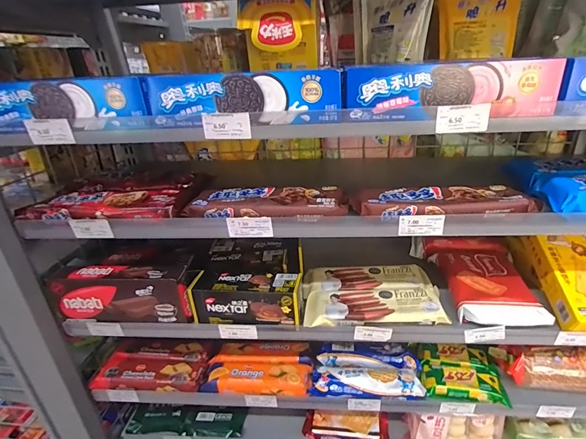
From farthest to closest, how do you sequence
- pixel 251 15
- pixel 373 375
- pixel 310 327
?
pixel 251 15
pixel 373 375
pixel 310 327

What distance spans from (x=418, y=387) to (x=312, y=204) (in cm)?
35.8

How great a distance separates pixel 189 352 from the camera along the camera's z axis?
649mm

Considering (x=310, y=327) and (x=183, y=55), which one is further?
(x=183, y=55)

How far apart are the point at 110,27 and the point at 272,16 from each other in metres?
0.292

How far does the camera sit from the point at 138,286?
1.667 feet

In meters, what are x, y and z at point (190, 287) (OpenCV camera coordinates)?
(-0.149, 0.101, 0.517)

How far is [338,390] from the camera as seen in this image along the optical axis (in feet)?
1.784

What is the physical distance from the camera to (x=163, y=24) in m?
0.965

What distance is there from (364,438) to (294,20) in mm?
753

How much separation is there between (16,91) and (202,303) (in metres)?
0.335

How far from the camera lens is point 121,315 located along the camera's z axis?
53.6cm

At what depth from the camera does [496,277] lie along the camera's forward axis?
0.506m

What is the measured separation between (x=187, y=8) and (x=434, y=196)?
1.740 meters

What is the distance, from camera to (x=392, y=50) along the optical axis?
63.1cm

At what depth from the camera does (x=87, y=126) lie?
40.7 centimetres

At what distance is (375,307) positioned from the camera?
1.633 ft

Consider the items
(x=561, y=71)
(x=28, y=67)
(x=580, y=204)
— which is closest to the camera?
(x=561, y=71)

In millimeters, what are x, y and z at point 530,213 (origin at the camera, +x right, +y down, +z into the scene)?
(277, -7, 381)

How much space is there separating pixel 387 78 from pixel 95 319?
537mm

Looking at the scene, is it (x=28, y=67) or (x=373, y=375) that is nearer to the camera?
(x=373, y=375)

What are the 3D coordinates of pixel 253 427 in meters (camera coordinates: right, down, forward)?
(-0.076, 0.410, 0.681)

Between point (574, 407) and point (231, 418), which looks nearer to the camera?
point (574, 407)
